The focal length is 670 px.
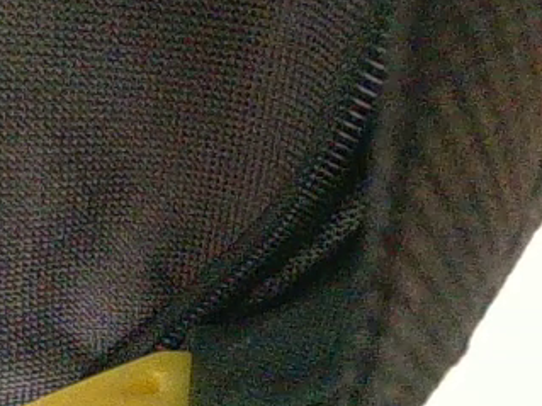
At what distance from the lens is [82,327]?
120 mm

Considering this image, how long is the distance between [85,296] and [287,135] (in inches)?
1.85

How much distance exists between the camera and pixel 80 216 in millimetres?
120

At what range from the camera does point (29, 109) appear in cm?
11.6

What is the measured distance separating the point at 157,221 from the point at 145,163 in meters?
0.011

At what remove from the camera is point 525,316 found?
0.195m

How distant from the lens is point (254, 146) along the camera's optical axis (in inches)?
4.72

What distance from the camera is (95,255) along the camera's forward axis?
0.394 ft

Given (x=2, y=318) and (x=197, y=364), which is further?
(x=2, y=318)

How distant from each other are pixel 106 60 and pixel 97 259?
0.036 meters

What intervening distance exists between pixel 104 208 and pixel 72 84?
0.077 ft

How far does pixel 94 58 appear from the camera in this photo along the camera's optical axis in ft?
0.378

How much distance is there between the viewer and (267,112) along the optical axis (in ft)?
0.390

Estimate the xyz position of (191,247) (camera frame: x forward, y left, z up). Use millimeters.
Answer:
(120, 14, -8)

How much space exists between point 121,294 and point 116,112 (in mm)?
33

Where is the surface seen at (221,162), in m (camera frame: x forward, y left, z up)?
(0.121, 0.009, 0.007)

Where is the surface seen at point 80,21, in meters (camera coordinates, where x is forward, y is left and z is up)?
(0.113, 0.034, 0.032)

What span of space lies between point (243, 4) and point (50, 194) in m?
0.049

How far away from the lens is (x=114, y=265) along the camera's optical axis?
0.394 feet
